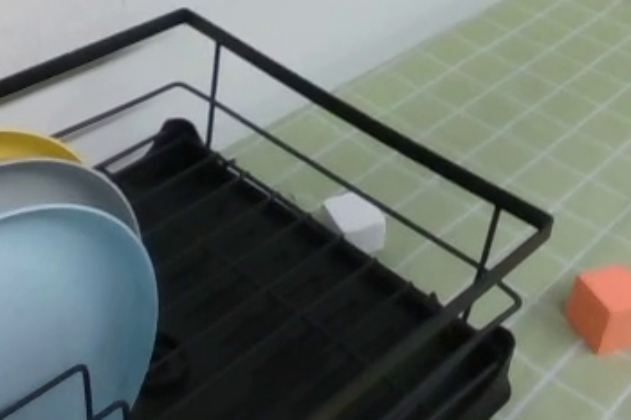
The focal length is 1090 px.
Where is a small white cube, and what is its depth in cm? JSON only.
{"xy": [347, 211], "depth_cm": 80.4}
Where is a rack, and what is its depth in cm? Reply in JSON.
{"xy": [307, 365], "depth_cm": 68.0}
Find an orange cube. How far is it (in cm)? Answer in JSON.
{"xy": [606, 307], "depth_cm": 71.6}
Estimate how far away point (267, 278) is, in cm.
74.2
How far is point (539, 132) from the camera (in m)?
0.971
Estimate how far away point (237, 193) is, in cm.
82.1
